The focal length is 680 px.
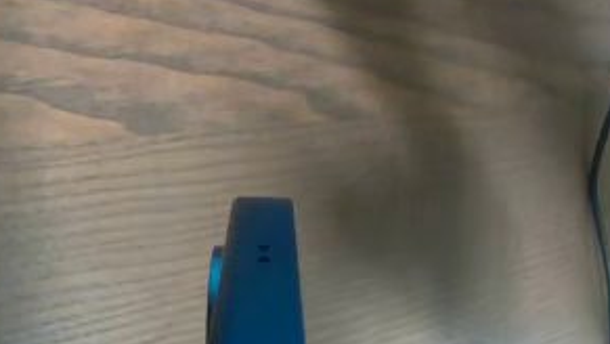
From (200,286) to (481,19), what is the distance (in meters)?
0.207

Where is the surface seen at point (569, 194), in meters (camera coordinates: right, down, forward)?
(0.154, 0.014, 0.417)

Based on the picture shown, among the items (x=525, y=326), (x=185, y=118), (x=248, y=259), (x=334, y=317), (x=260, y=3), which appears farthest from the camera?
(x=525, y=326)

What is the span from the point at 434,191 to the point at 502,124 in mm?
67

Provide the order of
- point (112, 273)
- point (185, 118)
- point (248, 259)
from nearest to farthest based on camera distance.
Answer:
point (248, 259) < point (112, 273) < point (185, 118)

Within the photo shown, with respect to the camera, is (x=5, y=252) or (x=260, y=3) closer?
(x=5, y=252)

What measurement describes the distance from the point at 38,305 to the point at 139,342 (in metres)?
0.037

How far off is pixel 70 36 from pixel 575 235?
12.85 inches

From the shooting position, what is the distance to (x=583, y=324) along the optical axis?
42.7 cm

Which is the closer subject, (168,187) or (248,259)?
(248,259)

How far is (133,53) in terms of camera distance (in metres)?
0.218

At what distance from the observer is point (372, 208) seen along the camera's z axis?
0.967 ft

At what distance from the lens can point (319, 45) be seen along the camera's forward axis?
277mm

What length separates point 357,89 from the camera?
0.954 ft

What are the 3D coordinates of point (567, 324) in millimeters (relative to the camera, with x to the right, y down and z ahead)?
(156, 91, 413)

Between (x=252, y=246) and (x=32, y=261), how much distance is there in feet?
0.350

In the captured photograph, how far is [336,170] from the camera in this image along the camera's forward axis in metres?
0.280

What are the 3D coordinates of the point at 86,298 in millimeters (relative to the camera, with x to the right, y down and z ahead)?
(-67, 39, 202)

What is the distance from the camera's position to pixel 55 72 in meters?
0.200

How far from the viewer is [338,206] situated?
0.280 metres

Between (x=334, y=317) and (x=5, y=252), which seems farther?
(x=334, y=317)

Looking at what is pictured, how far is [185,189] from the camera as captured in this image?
22.9 centimetres

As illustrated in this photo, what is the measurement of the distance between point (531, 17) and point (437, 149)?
112 millimetres
